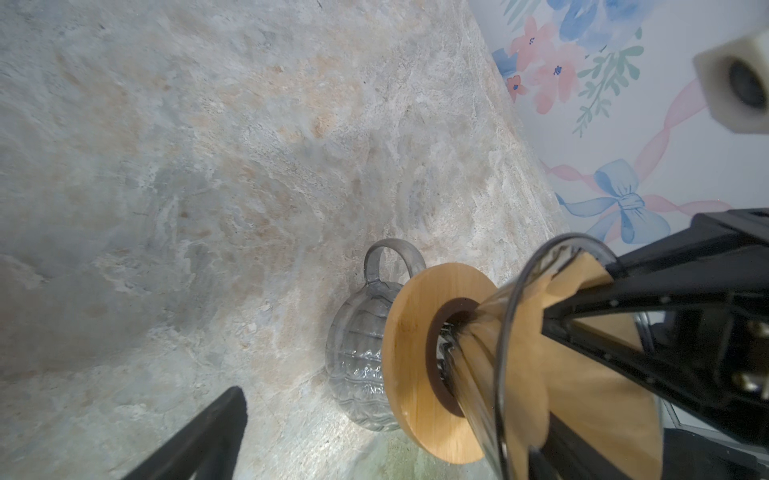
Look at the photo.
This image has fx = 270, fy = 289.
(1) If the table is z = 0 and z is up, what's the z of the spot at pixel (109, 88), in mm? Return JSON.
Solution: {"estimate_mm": 0}
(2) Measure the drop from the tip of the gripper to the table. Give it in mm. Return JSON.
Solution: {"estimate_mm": 137}
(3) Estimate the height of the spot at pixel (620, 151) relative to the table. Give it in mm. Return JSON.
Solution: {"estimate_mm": 86}
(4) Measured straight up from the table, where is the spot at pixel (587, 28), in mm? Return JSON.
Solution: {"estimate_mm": 108}
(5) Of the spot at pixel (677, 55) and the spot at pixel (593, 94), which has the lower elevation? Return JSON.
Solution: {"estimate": "spot at pixel (593, 94)"}
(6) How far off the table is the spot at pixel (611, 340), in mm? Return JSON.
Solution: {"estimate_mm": 167}
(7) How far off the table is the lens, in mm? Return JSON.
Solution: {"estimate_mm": 228}
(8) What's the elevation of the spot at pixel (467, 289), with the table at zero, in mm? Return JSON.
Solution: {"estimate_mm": 110}
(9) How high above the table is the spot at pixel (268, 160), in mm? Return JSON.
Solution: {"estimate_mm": 0}
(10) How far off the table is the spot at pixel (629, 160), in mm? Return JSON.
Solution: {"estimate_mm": 92}
